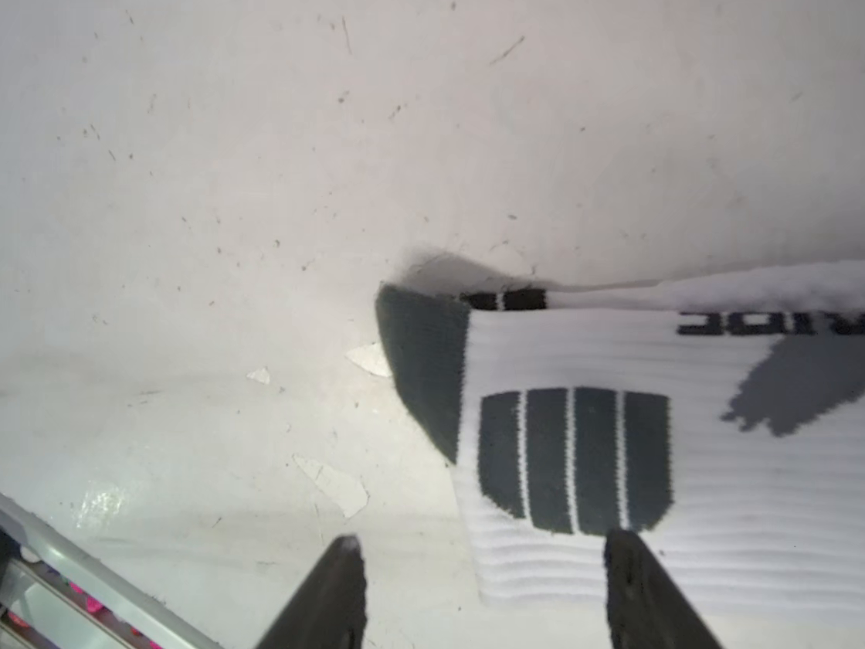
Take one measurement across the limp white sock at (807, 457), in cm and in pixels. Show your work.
True size: about 9.0 cm
Endpoints: (790, 615), (828, 265)
Size in the image = sqrt((828 - 790)^2 + (615 - 265)^2) = 352 px
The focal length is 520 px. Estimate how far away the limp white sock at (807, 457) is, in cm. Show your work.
Distance = focal length * true size / size in the image = 520 * 9.0 / 352 = 13.3 cm
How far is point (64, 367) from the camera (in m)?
0.21
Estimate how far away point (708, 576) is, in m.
0.15
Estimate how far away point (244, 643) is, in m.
0.20
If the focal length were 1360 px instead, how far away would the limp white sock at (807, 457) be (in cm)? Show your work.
Distance = focal length * true size / size in the image = 1360 * 9.0 / 352 = 34.8 cm
